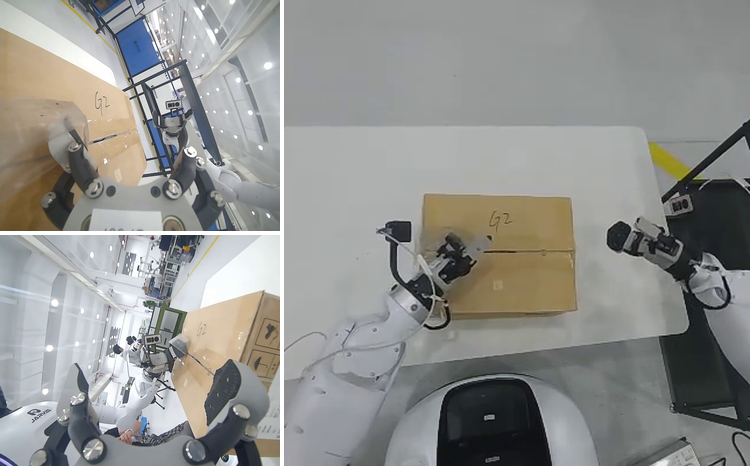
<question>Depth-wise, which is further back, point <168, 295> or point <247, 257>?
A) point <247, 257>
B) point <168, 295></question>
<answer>B</answer>
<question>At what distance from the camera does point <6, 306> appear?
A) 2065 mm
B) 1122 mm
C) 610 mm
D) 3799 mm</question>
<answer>D</answer>
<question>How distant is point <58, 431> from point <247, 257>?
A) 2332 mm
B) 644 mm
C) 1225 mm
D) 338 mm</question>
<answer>B</answer>
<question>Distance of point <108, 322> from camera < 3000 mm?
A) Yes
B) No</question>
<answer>B</answer>
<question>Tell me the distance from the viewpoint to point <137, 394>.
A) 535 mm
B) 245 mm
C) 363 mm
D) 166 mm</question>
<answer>A</answer>
